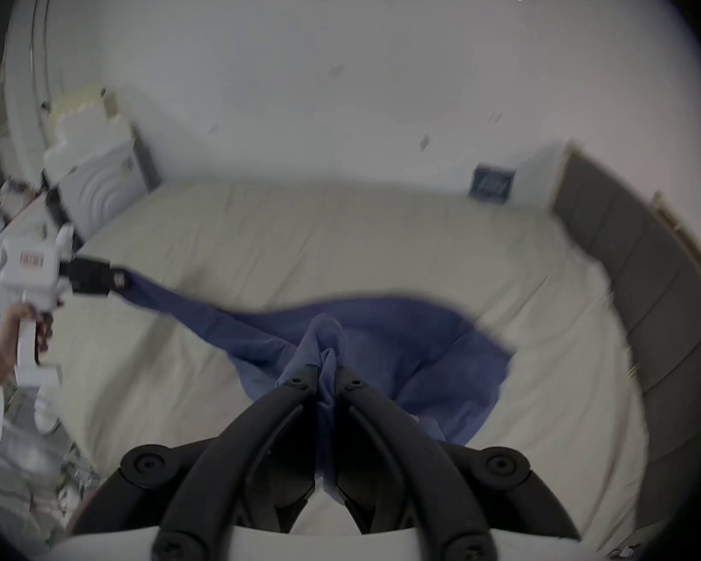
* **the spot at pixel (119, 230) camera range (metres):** 0.604
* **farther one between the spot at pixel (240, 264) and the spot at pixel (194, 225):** spot at pixel (194, 225)
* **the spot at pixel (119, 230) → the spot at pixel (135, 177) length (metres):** 0.633
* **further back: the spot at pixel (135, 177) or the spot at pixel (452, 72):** spot at pixel (135, 177)
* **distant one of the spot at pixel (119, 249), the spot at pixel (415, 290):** spot at pixel (119, 249)
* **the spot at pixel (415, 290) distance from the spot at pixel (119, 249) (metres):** 0.860
